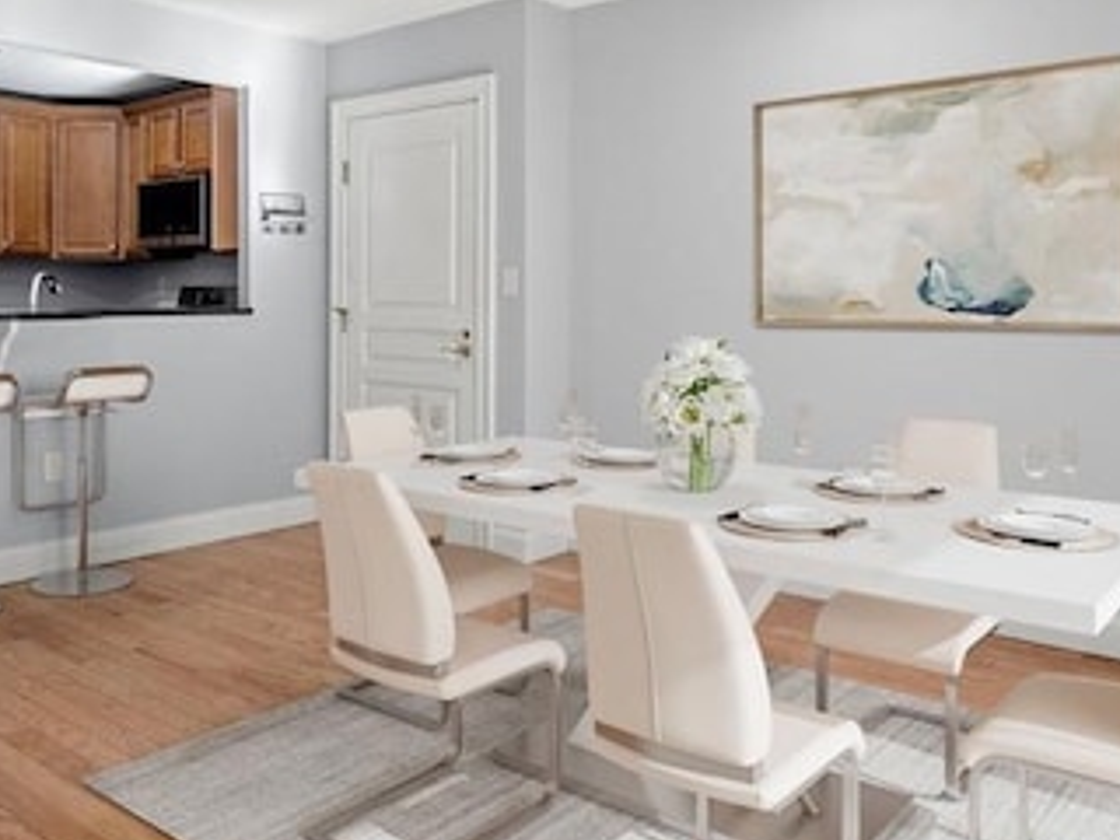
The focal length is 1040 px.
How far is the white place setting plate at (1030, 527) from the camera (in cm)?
212.9
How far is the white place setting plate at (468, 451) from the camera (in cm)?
312.5
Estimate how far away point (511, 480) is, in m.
2.676
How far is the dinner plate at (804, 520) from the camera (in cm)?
222.9
